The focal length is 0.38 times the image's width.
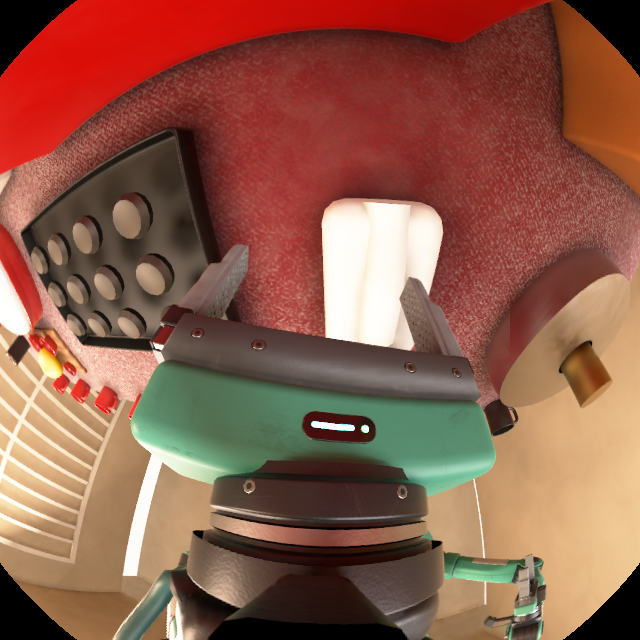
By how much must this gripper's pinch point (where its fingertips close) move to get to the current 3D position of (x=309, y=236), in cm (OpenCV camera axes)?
(-1.8, -6.8, 12.0)

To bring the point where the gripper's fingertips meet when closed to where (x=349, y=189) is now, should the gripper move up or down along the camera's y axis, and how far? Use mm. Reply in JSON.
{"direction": "up", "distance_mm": 112}

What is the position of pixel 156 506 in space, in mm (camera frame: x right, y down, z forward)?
(-2684, 3062, 2479)

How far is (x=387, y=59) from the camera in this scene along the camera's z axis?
0.440 feet

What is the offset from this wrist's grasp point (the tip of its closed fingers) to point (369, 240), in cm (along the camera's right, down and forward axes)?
(4.1, -4.3, 5.7)

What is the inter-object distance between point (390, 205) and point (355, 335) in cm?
16.5

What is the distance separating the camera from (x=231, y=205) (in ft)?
0.836

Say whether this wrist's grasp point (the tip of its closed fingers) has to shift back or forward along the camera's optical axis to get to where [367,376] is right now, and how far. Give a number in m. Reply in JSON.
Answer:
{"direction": "back", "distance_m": 0.090}

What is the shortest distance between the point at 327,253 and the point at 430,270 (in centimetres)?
11.2

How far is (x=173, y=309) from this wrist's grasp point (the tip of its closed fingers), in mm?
103

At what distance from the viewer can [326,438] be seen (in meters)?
0.053

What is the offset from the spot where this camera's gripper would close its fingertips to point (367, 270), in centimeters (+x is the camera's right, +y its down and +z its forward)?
(4.2, -1.7, 7.3)

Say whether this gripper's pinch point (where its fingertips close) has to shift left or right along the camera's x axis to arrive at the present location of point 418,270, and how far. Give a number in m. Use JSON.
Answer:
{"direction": "right", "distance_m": 0.098}

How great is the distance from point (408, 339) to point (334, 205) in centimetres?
19.4

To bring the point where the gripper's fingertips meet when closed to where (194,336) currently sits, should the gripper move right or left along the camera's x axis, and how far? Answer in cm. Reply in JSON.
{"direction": "left", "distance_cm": 4.5}

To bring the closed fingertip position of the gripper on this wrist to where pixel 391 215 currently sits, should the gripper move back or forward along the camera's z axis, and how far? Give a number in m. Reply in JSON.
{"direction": "forward", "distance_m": 0.035}

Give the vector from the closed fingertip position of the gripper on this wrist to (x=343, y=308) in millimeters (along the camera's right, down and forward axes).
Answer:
(21, 20, 115)

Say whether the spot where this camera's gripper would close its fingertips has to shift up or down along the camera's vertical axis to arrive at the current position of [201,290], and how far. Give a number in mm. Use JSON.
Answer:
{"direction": "down", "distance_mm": 19}

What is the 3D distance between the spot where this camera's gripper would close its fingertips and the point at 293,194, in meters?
0.143

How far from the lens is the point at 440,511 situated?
241.2 cm
